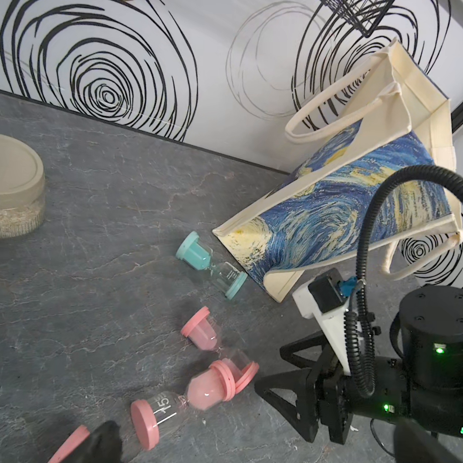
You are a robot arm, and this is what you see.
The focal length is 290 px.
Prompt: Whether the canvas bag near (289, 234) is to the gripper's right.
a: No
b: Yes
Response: b

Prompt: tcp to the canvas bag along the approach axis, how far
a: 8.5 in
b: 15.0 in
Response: b

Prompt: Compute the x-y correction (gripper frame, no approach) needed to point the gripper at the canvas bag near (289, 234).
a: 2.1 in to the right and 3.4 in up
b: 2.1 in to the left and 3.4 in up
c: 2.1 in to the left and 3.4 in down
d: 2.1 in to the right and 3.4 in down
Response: d

